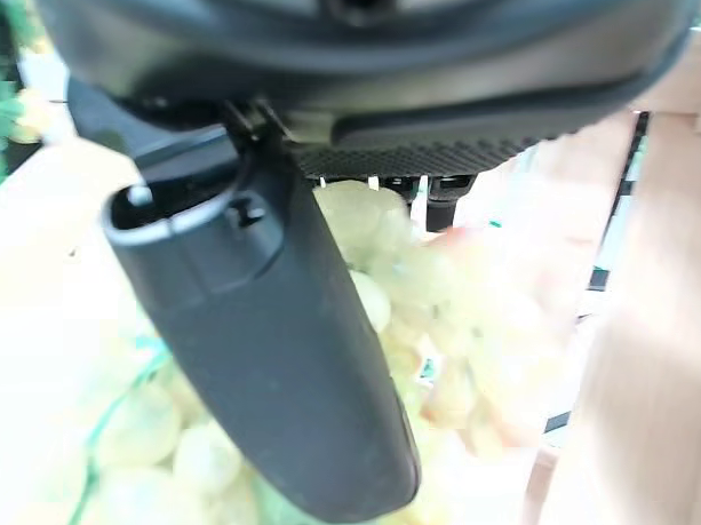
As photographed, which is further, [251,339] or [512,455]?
[512,455]

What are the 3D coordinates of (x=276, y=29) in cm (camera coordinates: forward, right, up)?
(4.8, -1.0, 3.2)

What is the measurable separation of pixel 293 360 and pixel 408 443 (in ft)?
0.161

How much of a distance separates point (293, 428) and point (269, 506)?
0.207 feet

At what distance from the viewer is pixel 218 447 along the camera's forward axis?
11.8 centimetres

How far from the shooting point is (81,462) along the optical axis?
0.299 ft

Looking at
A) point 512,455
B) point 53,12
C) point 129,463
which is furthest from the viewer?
point 512,455

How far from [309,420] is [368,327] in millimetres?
25

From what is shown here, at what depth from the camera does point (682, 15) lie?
4.5 cm

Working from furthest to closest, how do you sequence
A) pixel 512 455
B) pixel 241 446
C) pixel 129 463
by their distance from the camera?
pixel 512 455, pixel 129 463, pixel 241 446

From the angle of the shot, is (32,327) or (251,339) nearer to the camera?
(251,339)

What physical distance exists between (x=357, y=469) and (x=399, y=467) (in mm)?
13

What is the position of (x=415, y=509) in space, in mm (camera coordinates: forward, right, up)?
(132, 25, -97)

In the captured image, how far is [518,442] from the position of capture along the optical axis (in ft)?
0.460

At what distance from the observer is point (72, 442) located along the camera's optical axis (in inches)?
3.81

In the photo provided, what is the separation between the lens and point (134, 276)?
0.190 feet

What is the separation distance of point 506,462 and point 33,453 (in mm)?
177

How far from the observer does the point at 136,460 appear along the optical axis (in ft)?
0.403

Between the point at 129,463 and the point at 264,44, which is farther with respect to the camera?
the point at 129,463

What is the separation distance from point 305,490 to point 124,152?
3.30 inches

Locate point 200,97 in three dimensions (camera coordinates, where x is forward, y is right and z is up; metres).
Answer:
(0.056, -0.024, 0.026)

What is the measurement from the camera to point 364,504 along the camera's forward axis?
9.1 centimetres

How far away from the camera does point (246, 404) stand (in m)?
0.072
